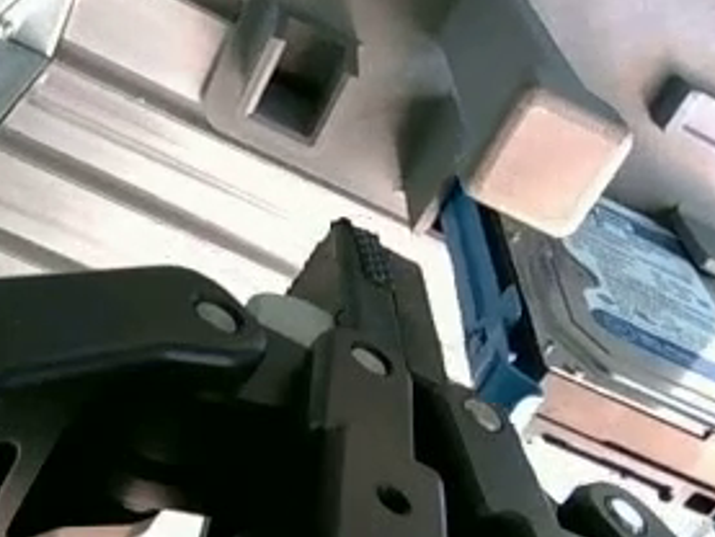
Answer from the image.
(1) camera to point column 6, row 174 distance pls
[centimetres] Roughly is fine. Just the number.
Solution: 38
(2) camera to point column 207, row 68 distance pls
[centimetres] Roughly is fine. Just the number.
Solution: 36
(3) camera to point column 91, row 215 distance pls
[centimetres] Roughly is fine. Just the number.
Solution: 39
